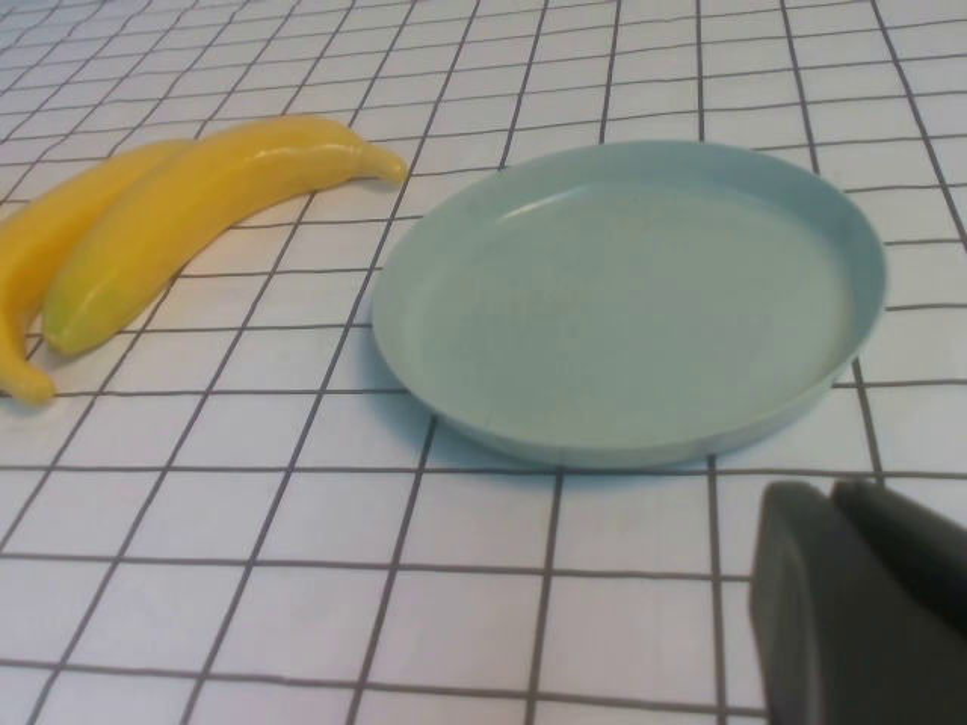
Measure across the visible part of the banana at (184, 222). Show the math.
Actual span ≈ 16.7 cm
Edge pixels: (46, 297), (352, 132)
Apparent span = √((352 - 46)² + (297 - 132)²) = 348 px
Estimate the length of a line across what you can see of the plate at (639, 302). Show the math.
Actual span ≈ 19.0 cm
Edge pixels: (375, 305), (883, 305)
Apparent span = 883 - 375 = 508 px
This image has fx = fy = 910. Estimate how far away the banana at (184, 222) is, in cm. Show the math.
Depth = focal length × actual span / apparent span = 910 × 16.7 / 348 = 43.7 cm
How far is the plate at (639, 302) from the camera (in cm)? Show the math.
Depth = focal length × actual span / apparent span = 910 × 19.0 / 508 = 34.0 cm
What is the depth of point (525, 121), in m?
0.51
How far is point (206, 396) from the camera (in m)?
0.37
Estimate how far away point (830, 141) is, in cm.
43.2
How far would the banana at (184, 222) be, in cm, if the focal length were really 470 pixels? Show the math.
Depth = focal length × actual span / apparent span = 470 × 16.7 / 348 = 22.6 cm
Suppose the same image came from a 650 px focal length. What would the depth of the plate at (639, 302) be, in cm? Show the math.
Depth = focal length × actual span / apparent span = 650 × 19.0 / 508 = 24.3 cm
